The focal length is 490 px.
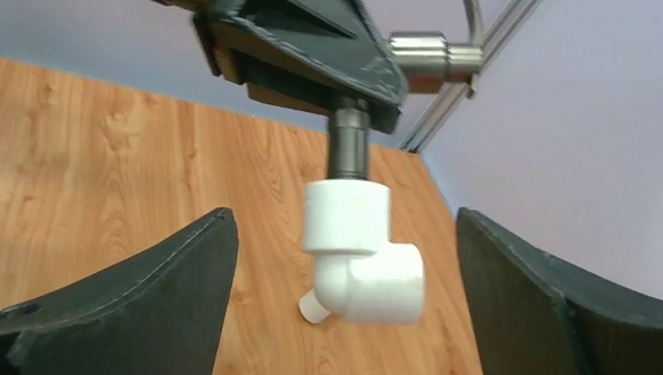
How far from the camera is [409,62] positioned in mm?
215

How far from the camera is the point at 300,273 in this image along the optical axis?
585mm

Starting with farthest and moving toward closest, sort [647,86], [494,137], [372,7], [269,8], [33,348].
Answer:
[494,137]
[372,7]
[647,86]
[269,8]
[33,348]

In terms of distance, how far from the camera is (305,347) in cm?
51.8

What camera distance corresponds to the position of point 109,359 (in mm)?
78

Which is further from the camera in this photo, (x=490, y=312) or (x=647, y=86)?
(x=647, y=86)

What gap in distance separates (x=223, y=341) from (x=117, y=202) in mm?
189

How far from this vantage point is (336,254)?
0.197m

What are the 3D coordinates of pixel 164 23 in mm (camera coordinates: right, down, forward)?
(-230, -228, 672)

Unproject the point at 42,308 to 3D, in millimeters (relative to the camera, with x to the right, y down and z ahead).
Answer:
(-46, 19, 80)

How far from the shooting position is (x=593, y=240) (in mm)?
654

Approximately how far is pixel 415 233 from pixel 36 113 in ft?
1.730

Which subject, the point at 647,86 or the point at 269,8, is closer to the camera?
the point at 269,8

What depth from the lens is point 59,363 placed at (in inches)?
2.56

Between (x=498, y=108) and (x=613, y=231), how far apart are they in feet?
0.948

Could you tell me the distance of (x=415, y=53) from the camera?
8.46 inches

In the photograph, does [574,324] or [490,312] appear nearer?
[574,324]

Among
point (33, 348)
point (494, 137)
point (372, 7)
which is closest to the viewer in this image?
point (33, 348)

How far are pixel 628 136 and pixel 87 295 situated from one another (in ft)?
2.323

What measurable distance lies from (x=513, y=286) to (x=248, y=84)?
0.177 m

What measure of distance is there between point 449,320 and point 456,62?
0.510 meters

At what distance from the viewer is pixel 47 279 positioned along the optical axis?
0.438 meters

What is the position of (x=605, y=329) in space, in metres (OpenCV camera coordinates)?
(0.037, 0.019, 0.064)
